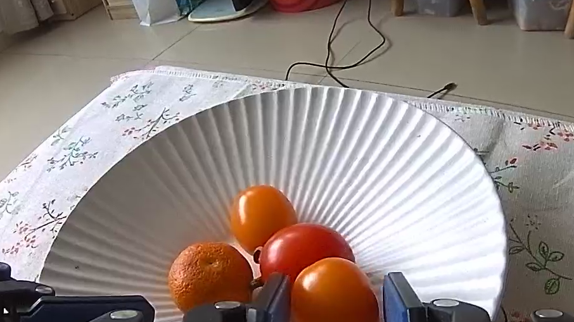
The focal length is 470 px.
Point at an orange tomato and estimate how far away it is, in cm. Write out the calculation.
Location: (261, 216)
Endpoints: (231, 232), (285, 195)
Size in the image = √((285 − 231)² + (232 − 195)²) = 65 px
Real size ≈ 3.0 cm
Depth = focal length × real size / size in the image = 470 × 3.0 / 65 = 21.7 cm
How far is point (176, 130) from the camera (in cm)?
26.1
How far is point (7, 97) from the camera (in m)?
1.368
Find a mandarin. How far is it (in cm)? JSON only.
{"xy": [210, 274], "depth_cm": 18.6}
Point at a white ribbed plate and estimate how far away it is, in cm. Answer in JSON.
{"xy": [339, 137], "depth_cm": 24.6}
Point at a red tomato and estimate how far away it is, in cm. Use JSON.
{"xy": [305, 248], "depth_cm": 18.2}
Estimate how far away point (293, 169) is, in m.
0.248
